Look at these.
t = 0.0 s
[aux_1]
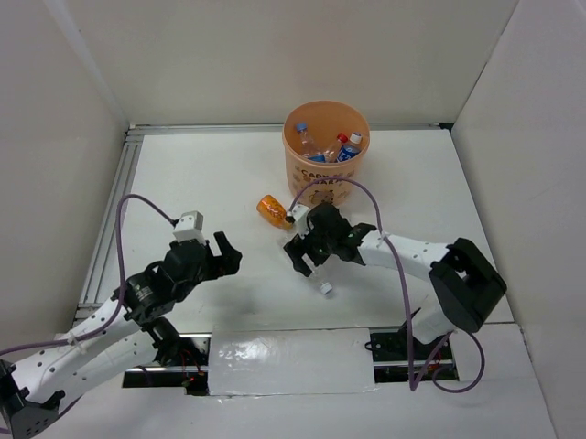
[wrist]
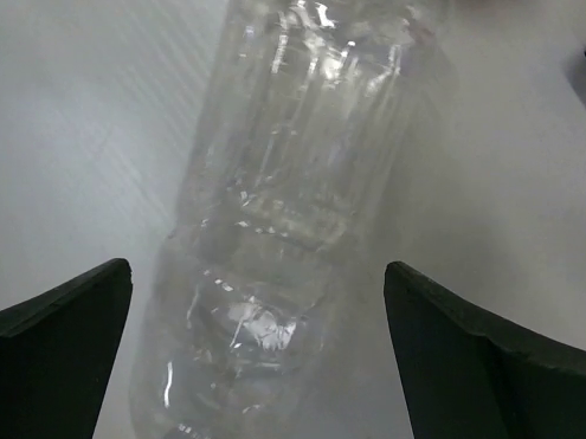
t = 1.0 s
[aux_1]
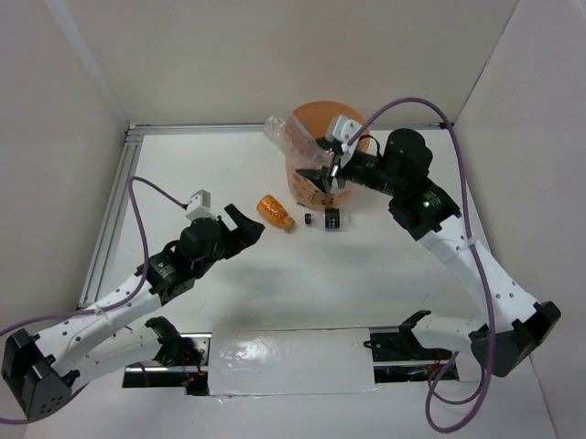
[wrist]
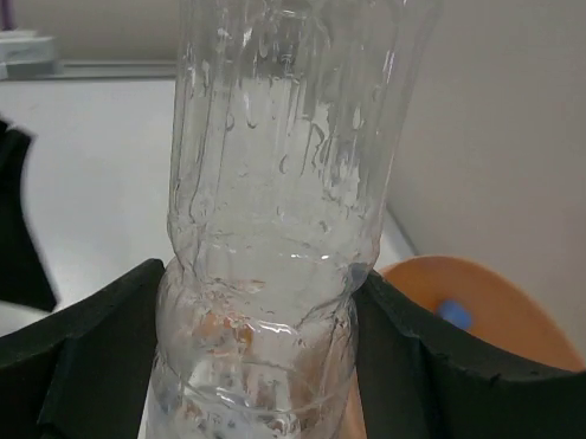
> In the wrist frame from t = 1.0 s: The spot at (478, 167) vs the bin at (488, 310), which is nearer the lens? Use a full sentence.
Of the two, the spot at (478, 167) and the bin at (488, 310), the one nearest the camera is the bin at (488, 310).
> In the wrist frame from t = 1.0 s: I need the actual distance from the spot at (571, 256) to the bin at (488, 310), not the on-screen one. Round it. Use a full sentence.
The bin at (488, 310) lies at a distance from the spot at (571, 256) of about 20 cm.
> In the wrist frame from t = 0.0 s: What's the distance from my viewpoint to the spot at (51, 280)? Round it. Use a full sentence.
The distance between the lens and the spot at (51, 280) is 20 cm.
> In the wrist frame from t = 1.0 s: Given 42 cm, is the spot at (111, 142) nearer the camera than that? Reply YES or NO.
NO
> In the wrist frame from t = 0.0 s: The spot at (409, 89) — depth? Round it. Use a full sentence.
The camera sees the spot at (409, 89) at a depth of 17 cm.
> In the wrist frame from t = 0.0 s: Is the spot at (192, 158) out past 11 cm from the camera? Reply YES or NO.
YES
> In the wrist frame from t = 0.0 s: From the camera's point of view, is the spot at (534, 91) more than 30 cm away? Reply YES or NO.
NO
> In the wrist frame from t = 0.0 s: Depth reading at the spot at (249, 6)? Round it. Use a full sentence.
Along the camera's viewing axis, the spot at (249, 6) is 17 cm out.
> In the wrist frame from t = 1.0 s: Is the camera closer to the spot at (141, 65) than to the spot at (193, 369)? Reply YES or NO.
NO
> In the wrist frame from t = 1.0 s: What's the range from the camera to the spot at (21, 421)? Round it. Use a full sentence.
Judging by eye, the spot at (21, 421) is 7 cm from the camera.
